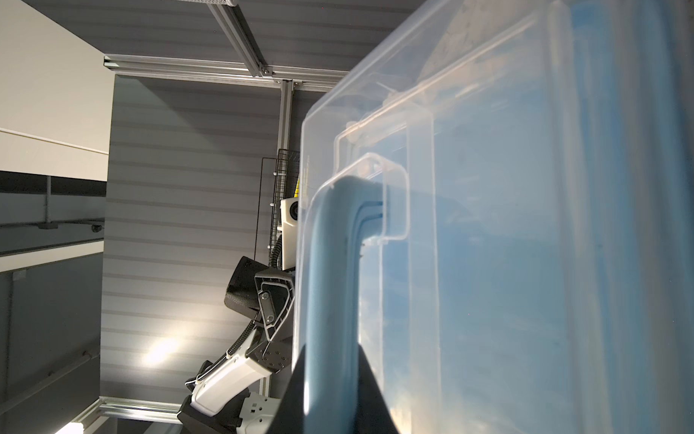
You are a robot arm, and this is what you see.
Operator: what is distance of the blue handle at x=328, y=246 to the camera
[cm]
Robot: 7 centimeters
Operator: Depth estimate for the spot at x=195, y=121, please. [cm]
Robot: 77 centimeters
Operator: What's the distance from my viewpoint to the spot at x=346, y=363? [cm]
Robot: 7 centimeters
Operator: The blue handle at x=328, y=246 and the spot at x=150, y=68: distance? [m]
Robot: 1.00 meters
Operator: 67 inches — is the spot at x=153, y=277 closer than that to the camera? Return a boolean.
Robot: true
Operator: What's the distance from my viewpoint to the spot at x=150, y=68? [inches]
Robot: 29 inches
